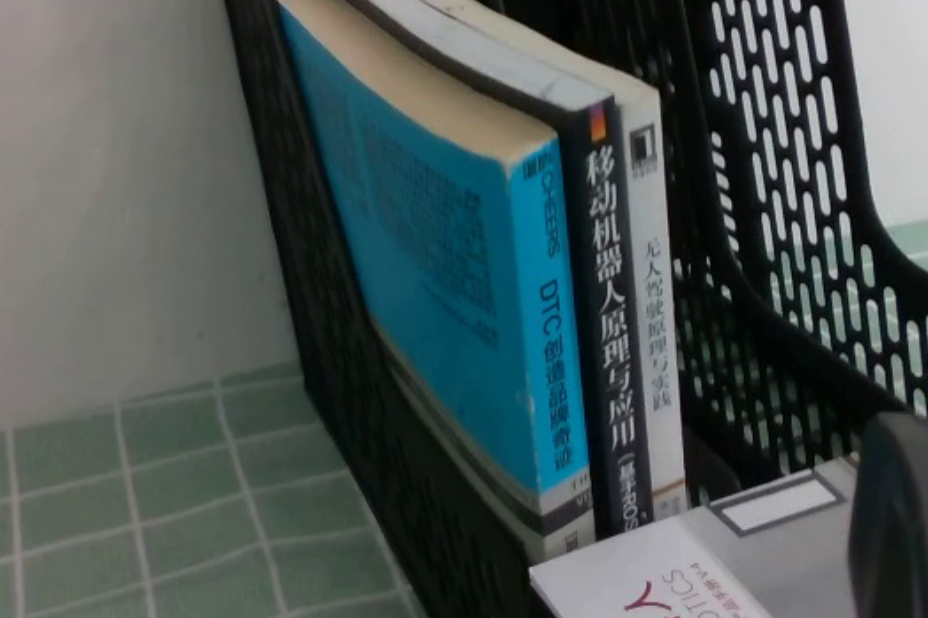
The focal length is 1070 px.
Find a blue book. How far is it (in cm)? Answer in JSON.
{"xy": [447, 177], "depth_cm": 28.2}
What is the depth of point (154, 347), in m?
0.55
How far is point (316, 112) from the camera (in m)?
0.38
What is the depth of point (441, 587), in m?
0.41
